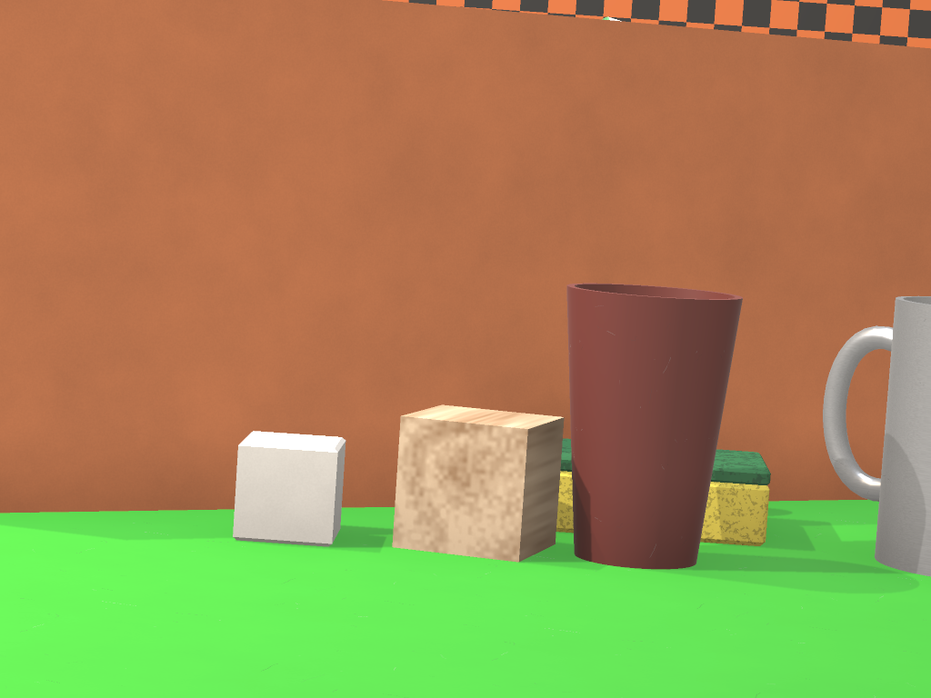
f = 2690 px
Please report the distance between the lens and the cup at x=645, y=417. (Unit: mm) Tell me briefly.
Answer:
1051 millimetres.
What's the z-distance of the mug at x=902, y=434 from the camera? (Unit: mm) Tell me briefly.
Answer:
1102 millimetres or so.
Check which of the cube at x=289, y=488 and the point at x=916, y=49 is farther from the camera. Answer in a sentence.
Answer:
The point at x=916, y=49, it's more distant.
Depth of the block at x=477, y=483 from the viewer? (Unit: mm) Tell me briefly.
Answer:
About 1061 millimetres.
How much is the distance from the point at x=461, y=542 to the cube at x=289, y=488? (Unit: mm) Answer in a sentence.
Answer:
I'd say 71 millimetres.
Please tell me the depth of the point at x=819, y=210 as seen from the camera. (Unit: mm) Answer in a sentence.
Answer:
It's 1276 millimetres away.
